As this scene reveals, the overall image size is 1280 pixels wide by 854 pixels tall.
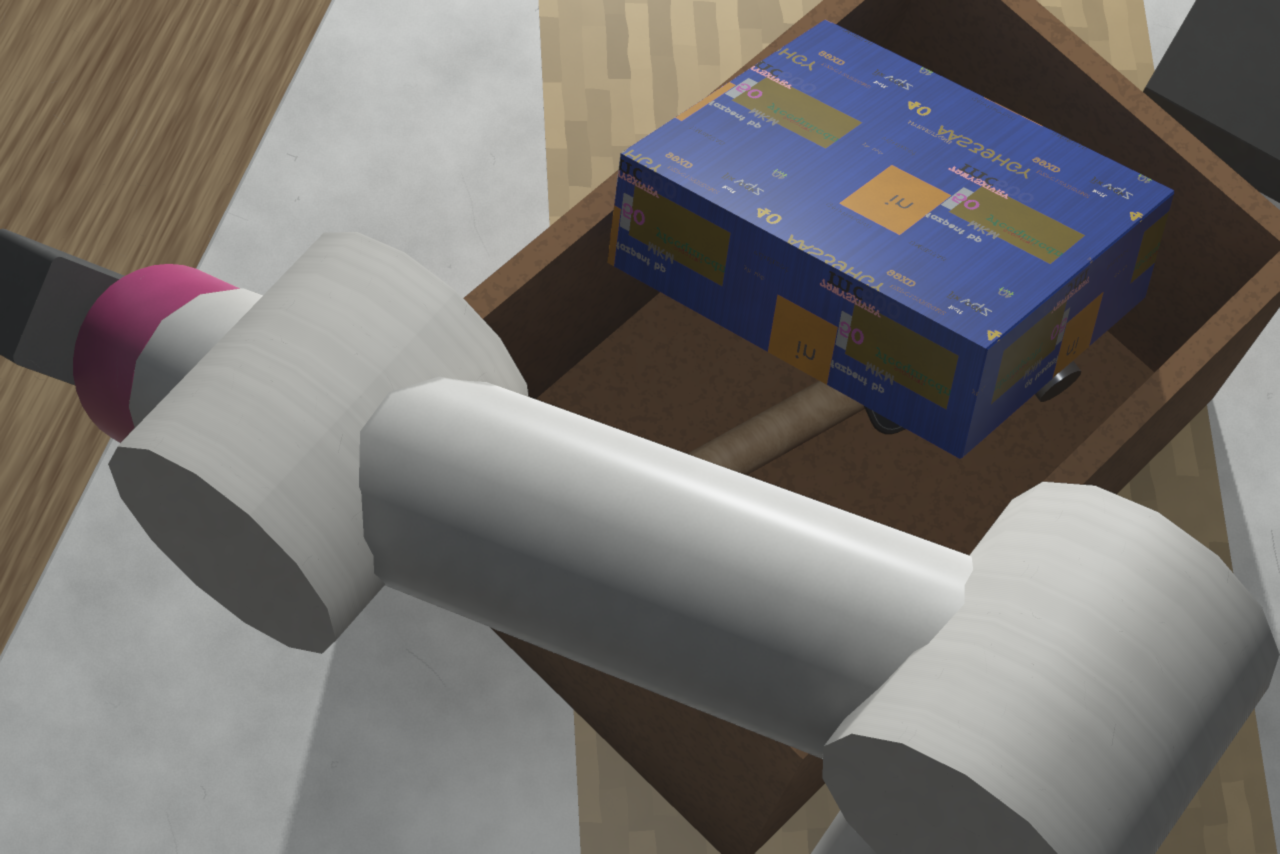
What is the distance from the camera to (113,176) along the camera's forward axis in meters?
2.437

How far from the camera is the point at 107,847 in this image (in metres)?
1.335

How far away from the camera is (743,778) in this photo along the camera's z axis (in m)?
1.286

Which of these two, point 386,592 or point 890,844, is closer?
point 890,844

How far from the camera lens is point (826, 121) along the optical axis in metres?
1.317

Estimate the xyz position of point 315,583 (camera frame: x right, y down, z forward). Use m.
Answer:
(-0.098, 0.047, 0.846)

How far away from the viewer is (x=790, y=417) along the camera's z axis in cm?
144.9

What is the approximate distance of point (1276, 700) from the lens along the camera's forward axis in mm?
1450

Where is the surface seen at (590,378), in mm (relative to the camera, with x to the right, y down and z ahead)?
(-26, -25, 1472)

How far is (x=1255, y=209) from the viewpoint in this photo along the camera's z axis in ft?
4.504

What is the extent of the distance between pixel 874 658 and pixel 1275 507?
0.758 m

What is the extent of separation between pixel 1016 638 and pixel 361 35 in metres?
0.860

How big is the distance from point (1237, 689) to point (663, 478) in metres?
0.176

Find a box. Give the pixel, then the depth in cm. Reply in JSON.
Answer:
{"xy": [888, 232], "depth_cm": 125.4}

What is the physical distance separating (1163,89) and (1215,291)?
0.175m

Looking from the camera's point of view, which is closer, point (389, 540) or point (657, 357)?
point (389, 540)

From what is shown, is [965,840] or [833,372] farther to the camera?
[833,372]

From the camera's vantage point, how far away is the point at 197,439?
846 millimetres
